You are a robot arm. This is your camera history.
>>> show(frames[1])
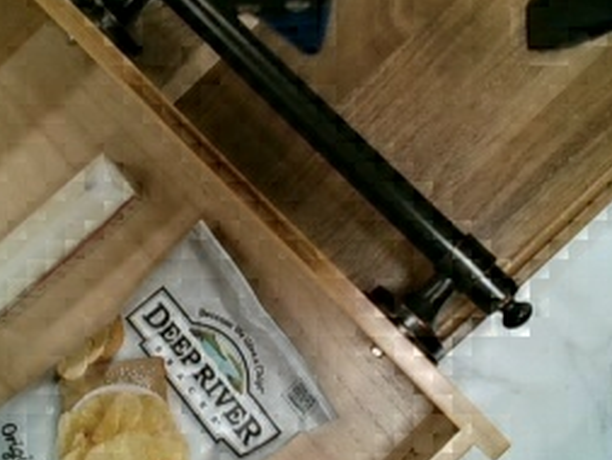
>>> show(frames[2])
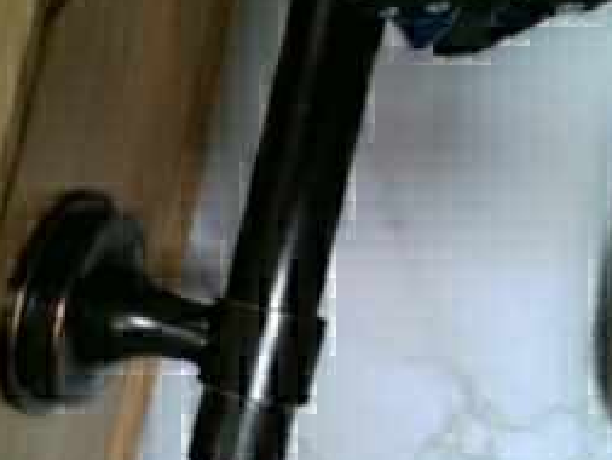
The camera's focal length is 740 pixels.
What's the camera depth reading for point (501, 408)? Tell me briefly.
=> 8.8 inches from the camera.
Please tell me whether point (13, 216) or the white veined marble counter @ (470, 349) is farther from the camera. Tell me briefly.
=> The white veined marble counter @ (470, 349) is the farther one.
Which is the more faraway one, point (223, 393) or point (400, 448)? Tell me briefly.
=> That's point (400, 448).
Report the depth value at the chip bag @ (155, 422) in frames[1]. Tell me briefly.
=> Approximately 15.1 inches.
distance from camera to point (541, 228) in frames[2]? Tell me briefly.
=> About 9.0 inches from the camera.
